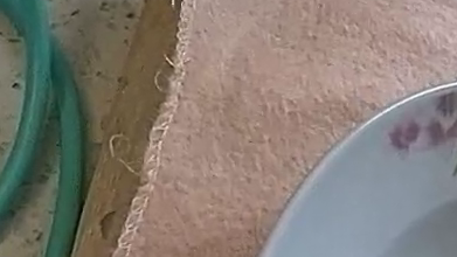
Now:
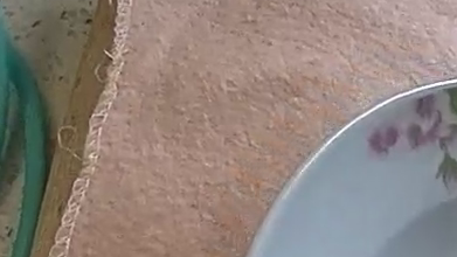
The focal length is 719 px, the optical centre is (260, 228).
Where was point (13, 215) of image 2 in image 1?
[44, 218]
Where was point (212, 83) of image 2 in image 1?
[272, 101]
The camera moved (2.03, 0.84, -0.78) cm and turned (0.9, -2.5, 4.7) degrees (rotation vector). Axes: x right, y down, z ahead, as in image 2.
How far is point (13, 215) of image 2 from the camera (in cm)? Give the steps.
Same point in image 1: (44, 218)
Lens distortion: too large to triangulate
Depth by eye ~ 19.2 cm
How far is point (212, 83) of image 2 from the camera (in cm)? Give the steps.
Same point in image 1: (272, 101)
Lens distortion: small
Without the rotation = (272, 101) rotated by (-0.9, 2.5, -4.7) degrees = (293, 111)
Disparity in x = 293 - 212 = 81 px
Pixels from centre = 293 - 260 = 33 px
Depth = (focal length * move right - pixels from centre * move ahead) / disparity = (719 * 2.03 - 33 * (-0.78)) / 81 = (1459.57 - (-25.74)) / 81 = 1485.31 / 81 = 18.3 cm
